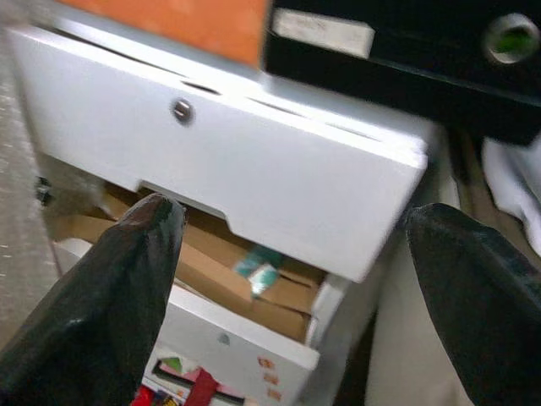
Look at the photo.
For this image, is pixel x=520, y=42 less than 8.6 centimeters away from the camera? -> no
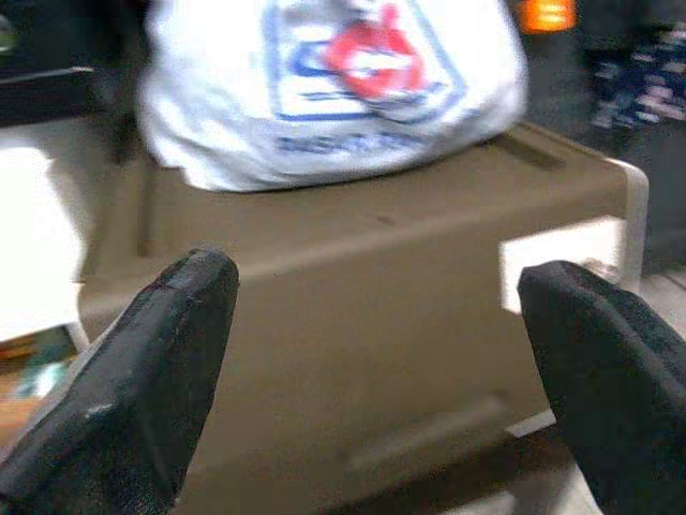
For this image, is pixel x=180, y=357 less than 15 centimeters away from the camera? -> yes
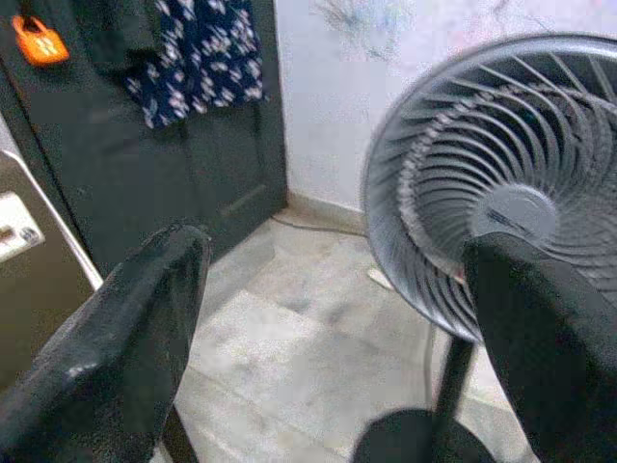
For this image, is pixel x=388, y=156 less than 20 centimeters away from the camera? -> no
